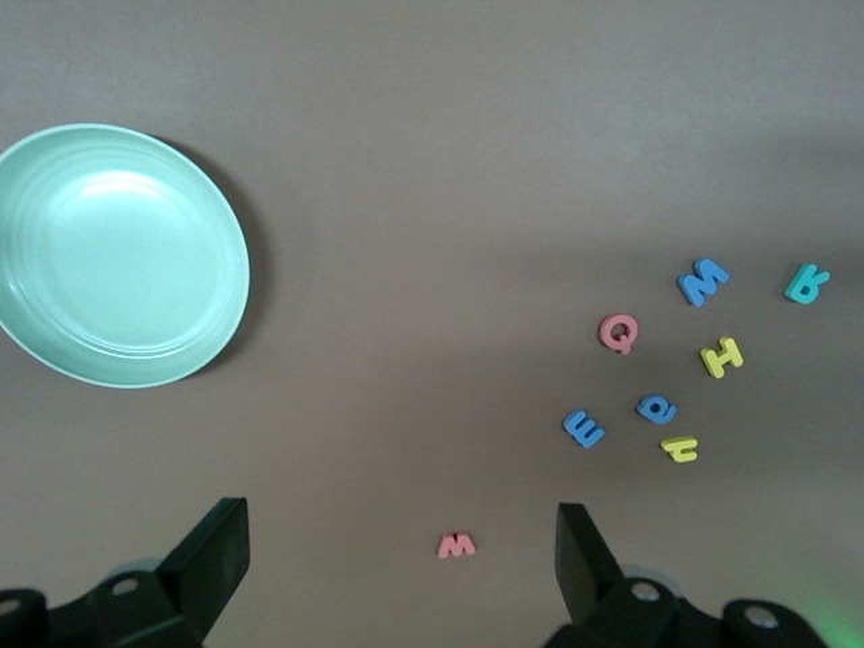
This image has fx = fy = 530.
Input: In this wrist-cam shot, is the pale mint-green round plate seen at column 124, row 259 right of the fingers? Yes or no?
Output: No
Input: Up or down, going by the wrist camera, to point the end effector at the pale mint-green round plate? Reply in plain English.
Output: Up from the camera's view.
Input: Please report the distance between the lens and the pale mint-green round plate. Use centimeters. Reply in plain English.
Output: The depth is 41.0 cm.
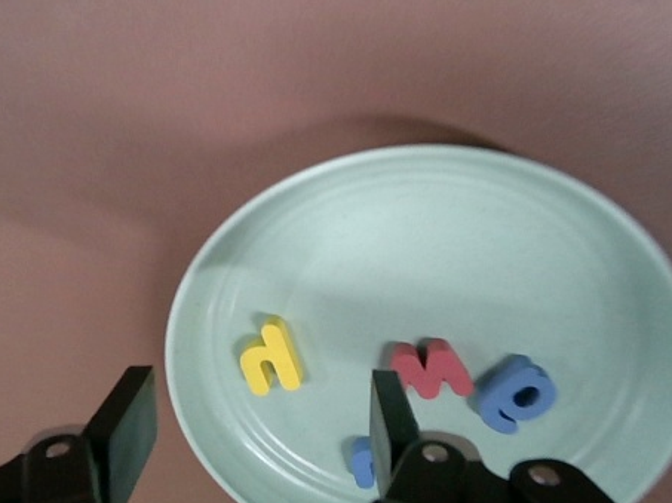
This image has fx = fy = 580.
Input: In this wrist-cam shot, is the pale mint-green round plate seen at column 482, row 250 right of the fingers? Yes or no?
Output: Yes
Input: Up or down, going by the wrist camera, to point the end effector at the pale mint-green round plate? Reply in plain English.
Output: Up from the camera's view.
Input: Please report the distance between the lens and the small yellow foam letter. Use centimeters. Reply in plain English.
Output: The depth is 24.2 cm.
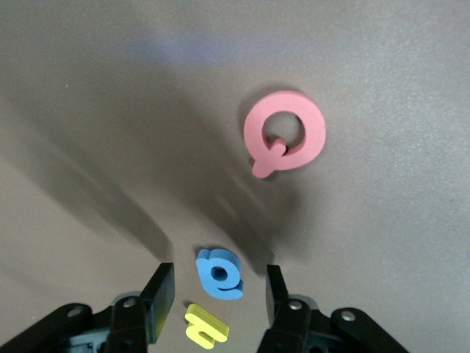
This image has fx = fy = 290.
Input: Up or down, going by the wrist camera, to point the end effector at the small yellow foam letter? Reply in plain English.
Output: Down from the camera's view.
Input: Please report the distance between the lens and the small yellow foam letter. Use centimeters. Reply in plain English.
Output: The depth is 18.4 cm.
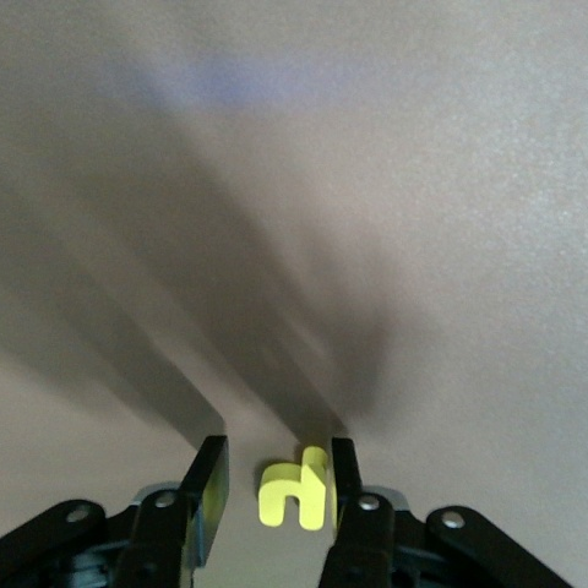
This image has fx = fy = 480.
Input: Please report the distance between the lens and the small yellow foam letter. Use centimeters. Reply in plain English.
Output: The depth is 15.9 cm.
